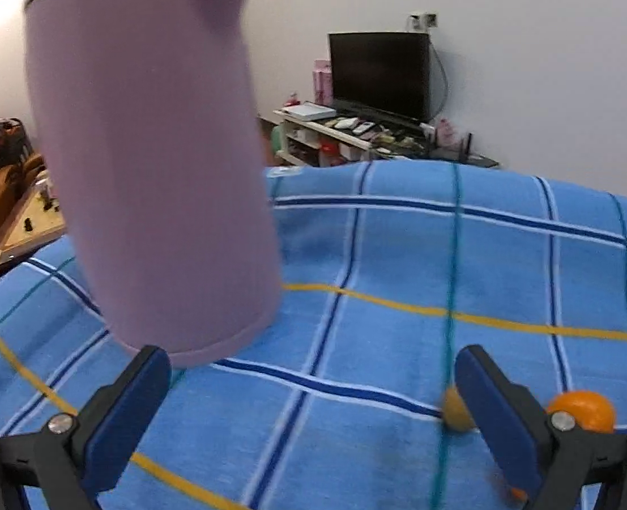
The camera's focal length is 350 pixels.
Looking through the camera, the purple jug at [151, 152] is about 0.134 metres away.
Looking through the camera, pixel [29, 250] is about 1.039 metres away.
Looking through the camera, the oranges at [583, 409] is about 0.118 metres away.
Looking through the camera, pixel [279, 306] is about 0.235 metres away.
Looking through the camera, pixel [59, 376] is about 0.175 metres away.
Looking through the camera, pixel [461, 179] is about 0.257 metres away.
